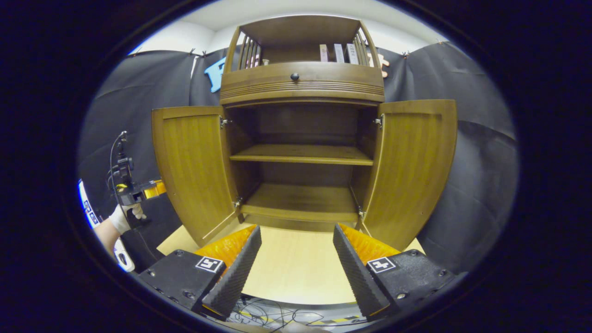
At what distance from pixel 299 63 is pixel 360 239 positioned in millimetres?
459

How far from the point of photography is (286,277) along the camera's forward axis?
32.3cm

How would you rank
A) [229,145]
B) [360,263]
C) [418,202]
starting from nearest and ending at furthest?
[360,263] → [418,202] → [229,145]

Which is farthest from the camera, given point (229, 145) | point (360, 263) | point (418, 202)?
point (229, 145)

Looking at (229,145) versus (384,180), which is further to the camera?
(229,145)

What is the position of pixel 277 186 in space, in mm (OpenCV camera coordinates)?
(-100, 93, 746)

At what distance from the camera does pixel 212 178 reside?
1.319ft

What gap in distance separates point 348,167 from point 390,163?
392mm

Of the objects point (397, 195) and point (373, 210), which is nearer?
point (397, 195)

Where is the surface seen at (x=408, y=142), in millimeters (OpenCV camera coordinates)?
(229, -64, 237)

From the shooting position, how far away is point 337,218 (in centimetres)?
48.7

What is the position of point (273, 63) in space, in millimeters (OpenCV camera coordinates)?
(-122, -634, 576)

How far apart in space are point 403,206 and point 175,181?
52.8 centimetres

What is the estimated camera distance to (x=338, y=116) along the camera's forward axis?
632mm

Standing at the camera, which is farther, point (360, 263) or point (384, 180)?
point (384, 180)

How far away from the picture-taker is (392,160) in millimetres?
303

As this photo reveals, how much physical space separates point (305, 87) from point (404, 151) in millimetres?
303

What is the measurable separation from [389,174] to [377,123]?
0.167m

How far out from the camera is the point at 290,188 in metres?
0.716

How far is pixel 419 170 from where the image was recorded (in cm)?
20.8

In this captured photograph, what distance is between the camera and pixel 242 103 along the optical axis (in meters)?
0.381

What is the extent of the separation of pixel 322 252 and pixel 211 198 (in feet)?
1.358

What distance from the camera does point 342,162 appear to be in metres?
0.401
